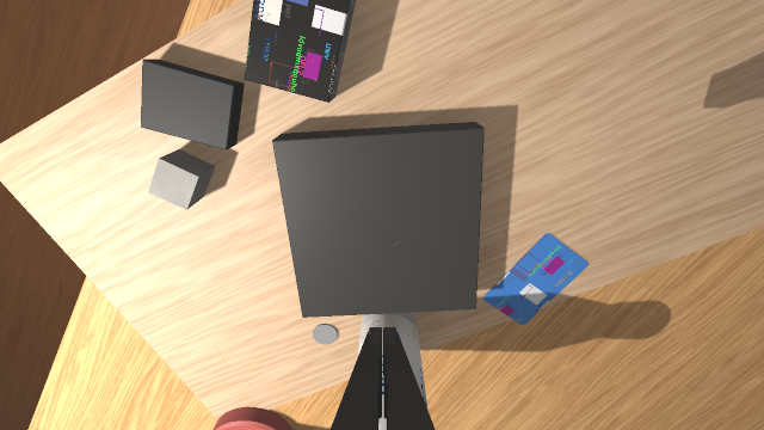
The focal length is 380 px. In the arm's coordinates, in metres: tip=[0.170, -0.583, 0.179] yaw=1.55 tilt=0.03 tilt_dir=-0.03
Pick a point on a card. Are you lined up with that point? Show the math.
Card: at (536, 280)
Where the gripper would land: (382, 208)
Gap right in the image ~ 0.143 m
Gap up in the image ~ -0.081 m
Image right, in the arm's axes = (cos(yaw), sin(yaw)) = (cos(1.55), sin(1.55)) = (0.021, 1.000)
Image up, in the arm's axes = (-sin(yaw), cos(yaw)) = (-1.000, 0.021)
Move = gap right * image right + gap up * image up = 0.143 * (0.021, 1.000) + (-0.081) * (-1.000, 0.021) = (0.084, 0.141) m
Target = tip + move = (0.170, -0.583) + (0.084, 0.141) = (0.254, -0.442) m
Length of the move = sqrt(0.084**2 + 0.141**2) = 0.164 m
Lined up (within 0.02 m)? 0.164 >= 0.02, so no
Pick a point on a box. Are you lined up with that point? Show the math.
Box: at (383, 217)
Where the gripper would land: (382, 208)
Gap right in the image ~ 0.001 m
Gap up in the image ~ -0.007 m
Image right, in the arm's axes = (cos(yaw), sin(yaw)) = (cos(1.55), sin(1.55)) = (0.021, 1.000)
Image up, in the arm's axes = (-sin(yaw), cos(yaw)) = (-1.000, 0.021)
Move = gap right * image right + gap up * image up = 0.001 * (0.021, 1.000) + (-0.007) * (-1.000, 0.021) = (0.007, 0.001) m
Target = tip + move = (0.170, -0.583) + (0.007, 0.001) = (0.177, -0.582) m
Length of the move = sqrt(0.007**2 + 0.001**2) = 0.007 m
Lined up (within 0.02 m)? 0.007 < 0.02, so yes
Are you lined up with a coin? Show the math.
Coin: at (325, 333)
Where the gripper would land: (382, 208)
Gap right in the image ~ -0.055 m
Gap up in the image ~ -0.142 m
Image right, in the arm's axes = (cos(yaw), sin(yaw)) = (cos(1.55), sin(1.55)) = (0.021, 1.000)
Image up, in the arm's axes = (-sin(yaw), cos(yaw)) = (-1.000, 0.021)
Move = gap right * image right + gap up * image up = -0.055 * (0.021, 1.000) + (-0.142) * (-1.000, 0.021) = (0.141, -0.058) m
Target = tip + move = (0.170, -0.583) + (0.141, -0.058) = (0.311, -0.641) m
Length of the move = sqrt(0.141**2 + (-0.058)**2) = 0.152 m
Lined up (within 0.02 m)? 0.152 >= 0.02, so no
